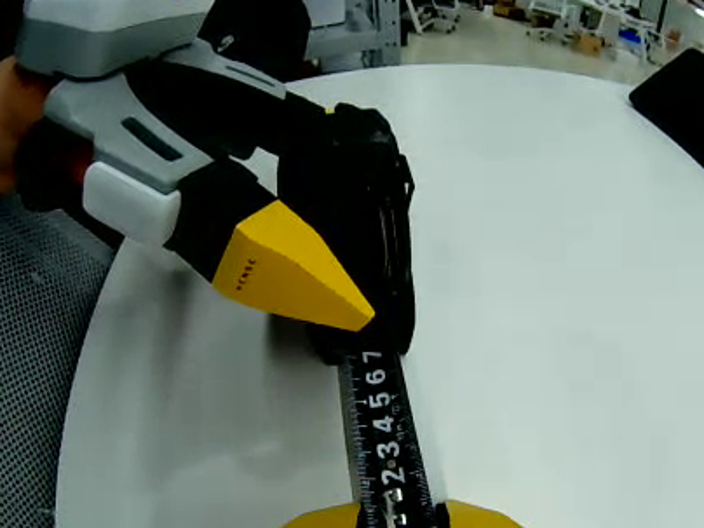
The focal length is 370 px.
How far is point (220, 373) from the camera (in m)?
0.166
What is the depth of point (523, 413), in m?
0.151
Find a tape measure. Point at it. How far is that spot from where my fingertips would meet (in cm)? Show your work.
Where the fingertips would meet: pixel (415, 489), depth: about 12.5 cm
Tape measure: pixel (382, 440), depth: about 13.2 cm
Forward = object depth - fingertip depth = 13.2 - 12.5 = 0.7 cm
Right of the fingertips: about -1.2 cm
Down from the fingertips: about -1.7 cm
Total distance = sqrt(forward^2 + right^2 + down^2) = sqrt(0.7^2 + (-1.2)^2 + (-1.7)^2) = 2.2 cm
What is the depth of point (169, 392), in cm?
16.0
